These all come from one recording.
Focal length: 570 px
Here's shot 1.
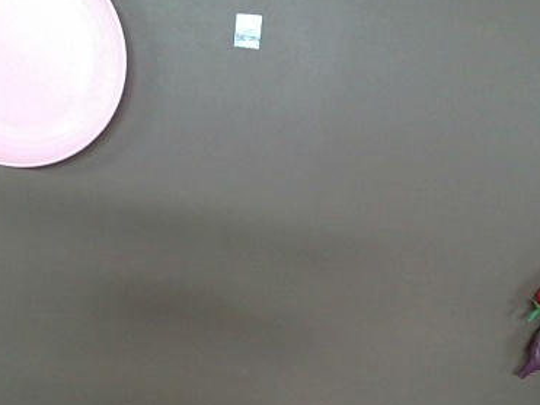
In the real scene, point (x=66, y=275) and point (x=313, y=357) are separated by 27.6 cm, point to point.
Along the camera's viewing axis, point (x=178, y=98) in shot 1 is 54.7 cm out.
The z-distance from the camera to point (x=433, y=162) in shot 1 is 58.1 cm.
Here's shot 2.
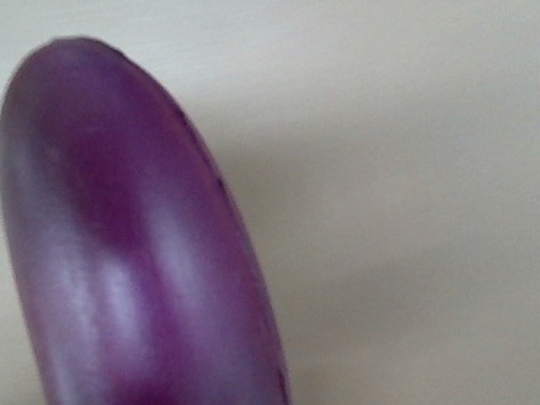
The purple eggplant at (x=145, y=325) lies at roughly 8.9 cm from the camera.
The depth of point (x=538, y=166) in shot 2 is 21.5 cm.
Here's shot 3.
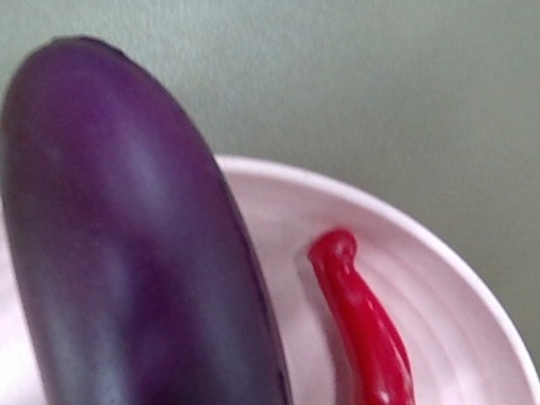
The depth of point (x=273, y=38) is 15.2 cm.
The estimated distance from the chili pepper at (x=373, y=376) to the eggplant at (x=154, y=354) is 8.1 cm.
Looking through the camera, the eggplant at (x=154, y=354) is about 8.9 cm away.
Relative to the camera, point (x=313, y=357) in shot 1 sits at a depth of 60.6 cm.
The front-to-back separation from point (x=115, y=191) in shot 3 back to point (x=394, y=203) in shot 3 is 7.3 cm.
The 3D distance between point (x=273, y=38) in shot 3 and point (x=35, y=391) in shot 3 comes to 11.3 cm.
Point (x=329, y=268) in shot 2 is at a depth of 20.9 cm.
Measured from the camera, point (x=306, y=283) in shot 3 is 15.6 cm away.
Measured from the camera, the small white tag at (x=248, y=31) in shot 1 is 54.2 cm away.
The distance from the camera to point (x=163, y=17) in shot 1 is 53.3 cm.
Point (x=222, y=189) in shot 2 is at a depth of 10.7 cm.
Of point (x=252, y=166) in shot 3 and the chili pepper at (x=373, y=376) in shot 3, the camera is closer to point (x=252, y=166) in shot 3.
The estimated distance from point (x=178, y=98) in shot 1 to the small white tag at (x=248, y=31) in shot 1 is 9.1 cm.
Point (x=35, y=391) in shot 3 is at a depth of 14.4 cm.
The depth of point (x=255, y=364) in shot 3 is 9.8 cm.
